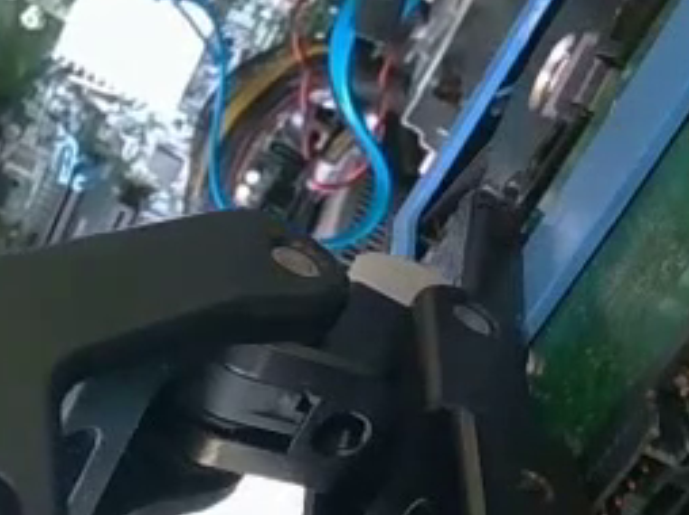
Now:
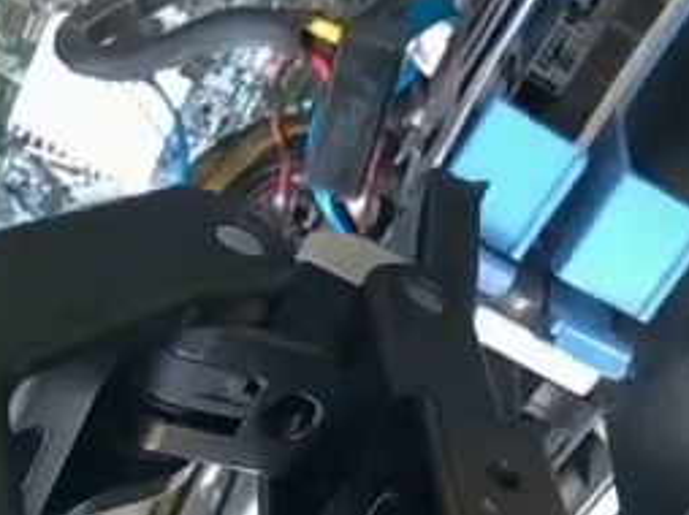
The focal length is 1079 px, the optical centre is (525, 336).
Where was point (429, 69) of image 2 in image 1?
out of view
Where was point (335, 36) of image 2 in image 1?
out of view
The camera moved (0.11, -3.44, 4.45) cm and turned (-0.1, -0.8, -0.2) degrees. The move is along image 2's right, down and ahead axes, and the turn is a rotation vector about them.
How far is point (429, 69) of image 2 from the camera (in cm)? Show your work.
Match in image 1: out of view, so can't triangulate
Estimated depth ≈ 25.6 cm
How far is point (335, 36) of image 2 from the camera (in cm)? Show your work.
Match in image 1: out of view, so can't triangulate
Estimated depth ≈ 14.2 cm
